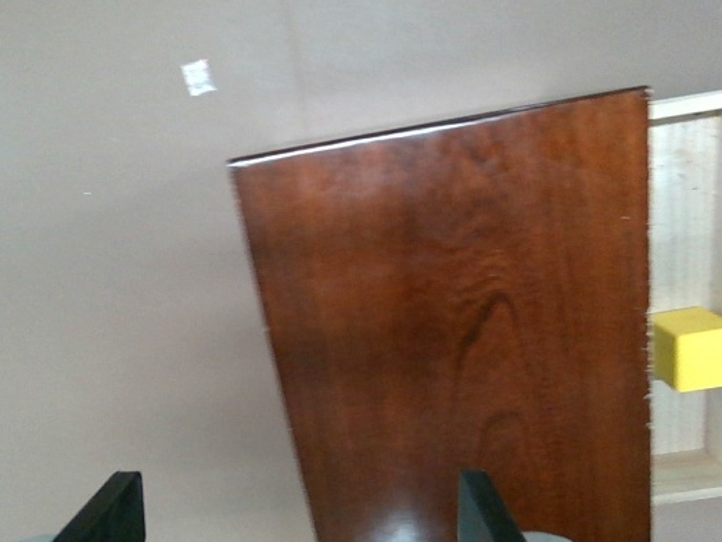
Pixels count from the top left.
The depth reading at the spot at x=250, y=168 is 13.1 in.
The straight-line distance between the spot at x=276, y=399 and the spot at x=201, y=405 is 3.4 in.
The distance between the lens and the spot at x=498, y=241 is 13.6 in.
